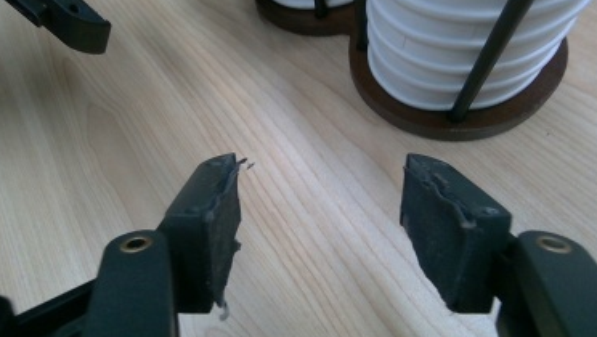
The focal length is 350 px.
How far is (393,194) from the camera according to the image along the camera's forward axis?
0.17m

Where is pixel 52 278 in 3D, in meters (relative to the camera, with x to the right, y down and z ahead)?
(-0.136, 0.061, 0.189)

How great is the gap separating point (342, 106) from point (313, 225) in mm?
69

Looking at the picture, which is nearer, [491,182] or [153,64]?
[491,182]

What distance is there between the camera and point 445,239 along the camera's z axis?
0.08 meters

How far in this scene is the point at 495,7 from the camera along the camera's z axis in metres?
0.11

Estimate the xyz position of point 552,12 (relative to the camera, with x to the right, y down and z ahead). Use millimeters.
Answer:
(86, -53, 118)

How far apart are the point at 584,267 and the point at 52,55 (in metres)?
0.33

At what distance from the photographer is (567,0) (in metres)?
0.12

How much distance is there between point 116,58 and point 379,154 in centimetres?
20.1

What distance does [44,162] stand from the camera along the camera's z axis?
223mm

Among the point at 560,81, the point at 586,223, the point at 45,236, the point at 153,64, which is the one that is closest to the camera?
the point at 586,223

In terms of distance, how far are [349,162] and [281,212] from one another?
4.3cm

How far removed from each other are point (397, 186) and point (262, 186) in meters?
0.07

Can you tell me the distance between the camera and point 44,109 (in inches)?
9.57

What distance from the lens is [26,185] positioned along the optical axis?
0.718 feet

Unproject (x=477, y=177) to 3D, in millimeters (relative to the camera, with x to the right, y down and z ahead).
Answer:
(85, 4, 167)

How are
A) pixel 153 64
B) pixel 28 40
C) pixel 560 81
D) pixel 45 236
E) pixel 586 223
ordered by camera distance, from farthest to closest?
pixel 28 40 → pixel 153 64 → pixel 45 236 → pixel 560 81 → pixel 586 223

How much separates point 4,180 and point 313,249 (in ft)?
0.69

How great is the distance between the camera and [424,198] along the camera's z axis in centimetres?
8.7

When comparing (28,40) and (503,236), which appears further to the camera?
(28,40)

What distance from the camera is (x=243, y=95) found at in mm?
213

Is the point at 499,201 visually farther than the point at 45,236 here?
No
